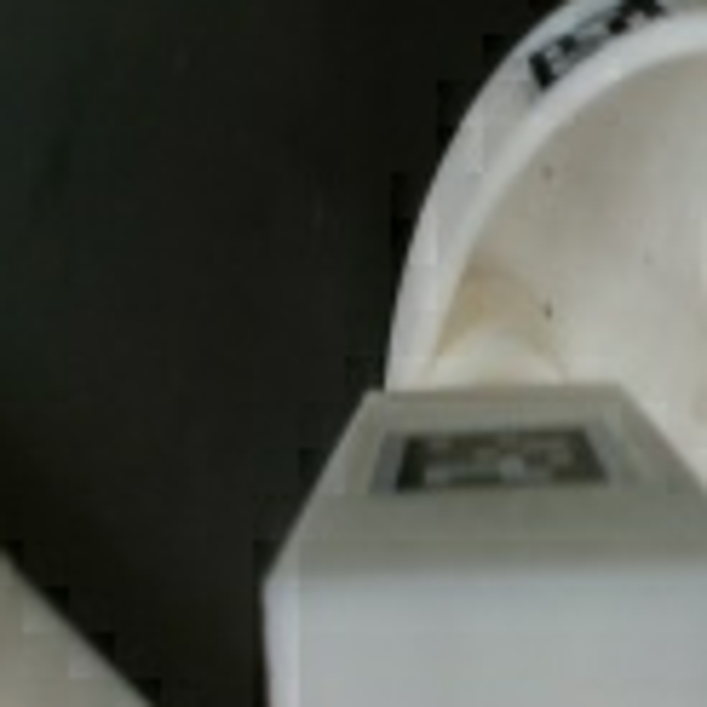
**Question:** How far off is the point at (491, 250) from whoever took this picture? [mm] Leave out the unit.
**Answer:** 165

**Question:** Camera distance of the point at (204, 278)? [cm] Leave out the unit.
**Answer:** 17.4

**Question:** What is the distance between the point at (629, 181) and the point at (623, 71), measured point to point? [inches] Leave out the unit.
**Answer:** 1.0

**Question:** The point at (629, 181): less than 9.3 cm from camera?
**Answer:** nope

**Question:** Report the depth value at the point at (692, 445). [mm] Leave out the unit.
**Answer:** 170

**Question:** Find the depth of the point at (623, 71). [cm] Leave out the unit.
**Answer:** 13.9

